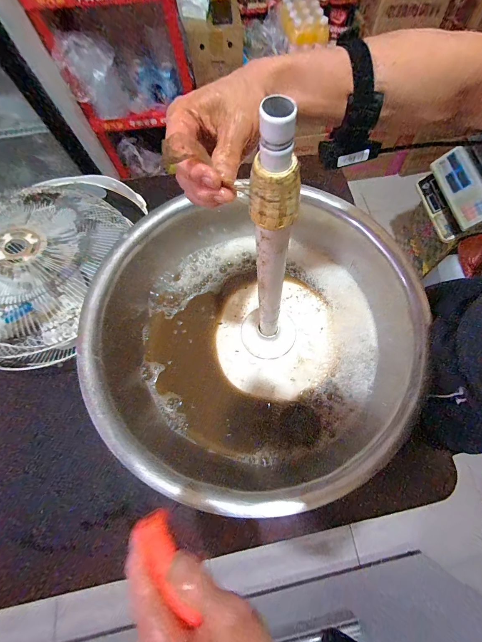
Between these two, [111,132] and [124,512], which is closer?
[124,512]

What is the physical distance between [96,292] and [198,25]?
3.788ft

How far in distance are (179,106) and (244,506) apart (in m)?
0.488

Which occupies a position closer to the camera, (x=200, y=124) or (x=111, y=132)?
(x=200, y=124)

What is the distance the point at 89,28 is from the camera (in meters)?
1.025

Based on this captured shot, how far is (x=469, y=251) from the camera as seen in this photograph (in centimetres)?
99.1

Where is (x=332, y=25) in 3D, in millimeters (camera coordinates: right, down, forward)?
(411, -1268, 1192)

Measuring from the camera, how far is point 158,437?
560 millimetres

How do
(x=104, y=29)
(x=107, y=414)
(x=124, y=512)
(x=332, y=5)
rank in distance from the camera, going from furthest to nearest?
(x=332, y=5) → (x=104, y=29) → (x=124, y=512) → (x=107, y=414)

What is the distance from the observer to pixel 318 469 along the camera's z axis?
51.5 centimetres

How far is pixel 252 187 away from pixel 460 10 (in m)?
1.643

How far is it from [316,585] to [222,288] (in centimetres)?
117.6

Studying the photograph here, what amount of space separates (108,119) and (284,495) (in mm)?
1495

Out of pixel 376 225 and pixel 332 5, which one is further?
pixel 332 5

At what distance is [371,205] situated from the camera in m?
1.615

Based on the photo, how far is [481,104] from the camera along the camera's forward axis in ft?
0.876

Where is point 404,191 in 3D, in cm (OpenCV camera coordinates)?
(93.8, -72.3, 149.9)

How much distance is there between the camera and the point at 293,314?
64.4cm

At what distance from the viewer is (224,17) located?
42.14 inches

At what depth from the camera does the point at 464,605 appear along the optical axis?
891 mm

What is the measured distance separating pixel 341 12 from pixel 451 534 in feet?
7.616

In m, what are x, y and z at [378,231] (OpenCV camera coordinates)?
(0.291, -0.183, 0.557)

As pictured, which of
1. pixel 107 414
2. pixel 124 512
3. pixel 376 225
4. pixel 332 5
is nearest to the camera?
pixel 107 414
